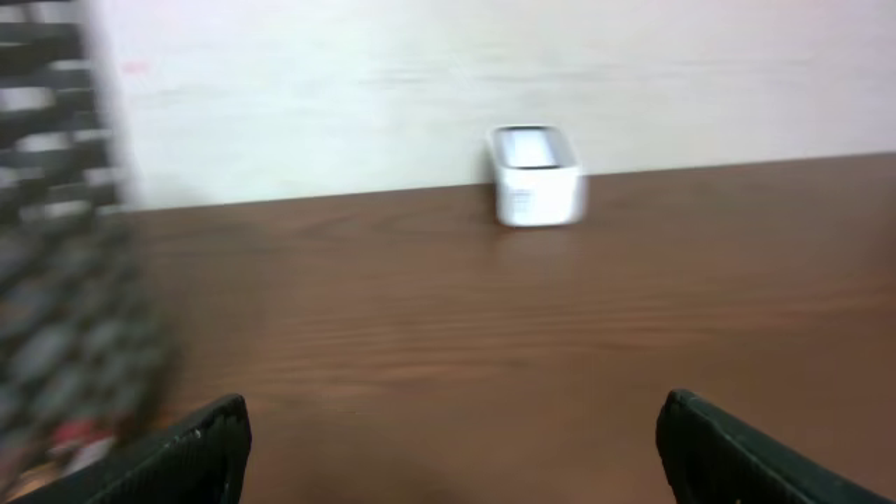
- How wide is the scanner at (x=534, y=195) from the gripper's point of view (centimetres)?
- approx. 9.7 centimetres
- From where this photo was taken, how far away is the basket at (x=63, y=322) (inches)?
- approx. 8.2 inches
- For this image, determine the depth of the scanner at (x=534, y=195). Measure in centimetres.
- approx. 51.0 centimetres
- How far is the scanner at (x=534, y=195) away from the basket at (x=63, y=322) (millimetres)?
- approx. 418 millimetres
